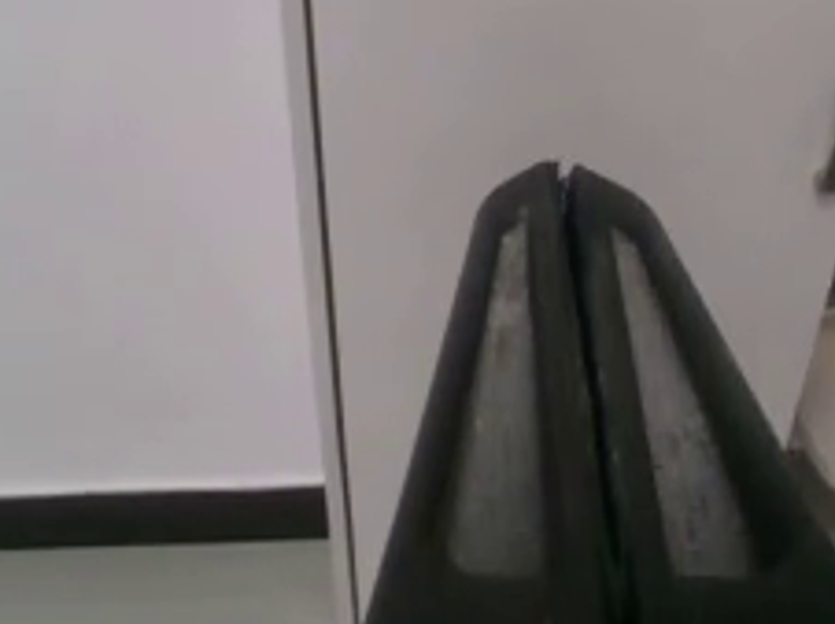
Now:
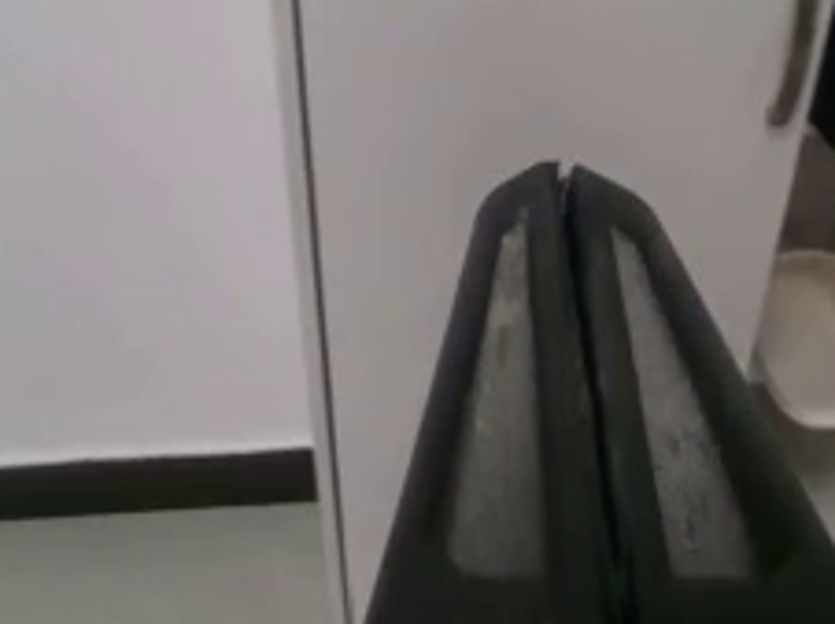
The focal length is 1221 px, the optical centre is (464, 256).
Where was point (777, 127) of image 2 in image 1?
[829, 193]
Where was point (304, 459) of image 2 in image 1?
[317, 496]
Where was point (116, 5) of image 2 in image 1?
[136, 35]
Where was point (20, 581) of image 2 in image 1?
[30, 615]
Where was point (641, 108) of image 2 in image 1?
[680, 171]
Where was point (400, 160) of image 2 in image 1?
[421, 220]
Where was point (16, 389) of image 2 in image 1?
[30, 420]
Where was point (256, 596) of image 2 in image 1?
out of view
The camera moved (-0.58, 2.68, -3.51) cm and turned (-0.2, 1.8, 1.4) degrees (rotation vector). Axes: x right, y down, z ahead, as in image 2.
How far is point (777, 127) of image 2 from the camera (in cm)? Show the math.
Match in image 1: (829, 193)
Lens distortion: small
With the camera's turn undone = (829, 193) rotated by (0.2, -1.8, -1.4) degrees = (786, 181)
Shift in y = 181 - 127 = 54 px
Pixels from centre = 181 - 256 = -75 px
Depth = (focal length × move down - pixels from centre × move ahead) / shift = (1221 × 2.68 - (-75) × (-3.51)) / 54 = (3272.28 - 263.25) / 54 = 3009.03 / 54 = 55.7 cm
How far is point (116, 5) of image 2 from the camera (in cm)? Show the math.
Match in image 1: (136, 35)
Lens distortion: small
With the camera's turn undone = (136, 35) rotated by (0.2, -1.8, -1.4) degrees = (89, 37)
Shift in y = 37 - 5 = 32 px
Pixels from centre = 37 - 256 = -219 px
Depth = (focal length × move down - pixels from centre × move ahead) / shift = (1221 × 2.68 - (-219) × (-3.51)) / 32 = (3272.28 - 768.69) / 32 = 2503.59 / 32 = 78.2 cm
